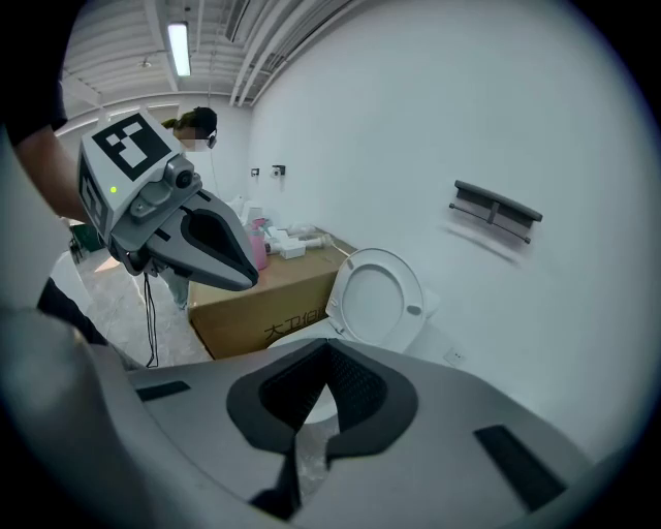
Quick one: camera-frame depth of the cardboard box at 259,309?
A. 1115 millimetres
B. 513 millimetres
B.
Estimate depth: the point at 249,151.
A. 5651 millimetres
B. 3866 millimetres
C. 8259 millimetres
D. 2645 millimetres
D.
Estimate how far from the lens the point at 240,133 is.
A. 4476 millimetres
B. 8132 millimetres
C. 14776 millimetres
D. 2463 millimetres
D.
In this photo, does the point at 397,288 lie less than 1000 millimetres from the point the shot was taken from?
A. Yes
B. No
A.
